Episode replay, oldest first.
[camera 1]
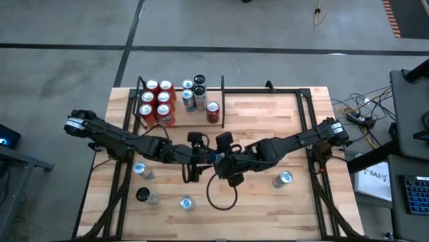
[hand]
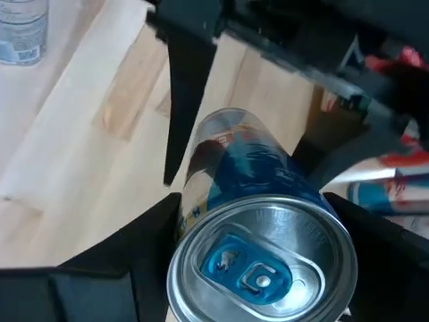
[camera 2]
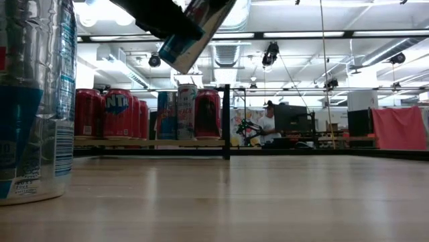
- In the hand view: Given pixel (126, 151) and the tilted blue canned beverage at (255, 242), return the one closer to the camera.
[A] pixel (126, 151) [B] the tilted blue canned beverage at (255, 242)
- B
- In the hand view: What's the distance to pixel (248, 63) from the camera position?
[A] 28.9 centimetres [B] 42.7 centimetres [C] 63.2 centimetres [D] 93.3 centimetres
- B
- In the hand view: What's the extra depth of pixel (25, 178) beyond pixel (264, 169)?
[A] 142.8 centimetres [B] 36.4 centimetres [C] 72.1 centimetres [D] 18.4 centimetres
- D
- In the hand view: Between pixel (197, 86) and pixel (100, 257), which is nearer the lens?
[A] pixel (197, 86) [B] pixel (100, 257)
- B
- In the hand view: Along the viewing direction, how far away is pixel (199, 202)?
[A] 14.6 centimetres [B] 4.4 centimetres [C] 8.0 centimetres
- C
